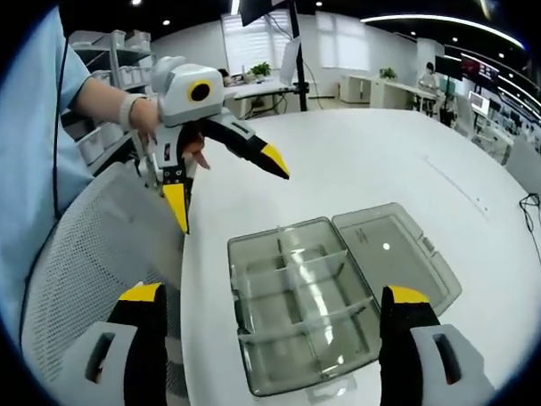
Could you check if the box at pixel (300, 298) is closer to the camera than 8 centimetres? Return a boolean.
False
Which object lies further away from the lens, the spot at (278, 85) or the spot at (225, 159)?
The spot at (278, 85).
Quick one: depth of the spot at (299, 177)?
About 35.2 centimetres.
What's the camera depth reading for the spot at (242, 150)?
About 19.8 centimetres.
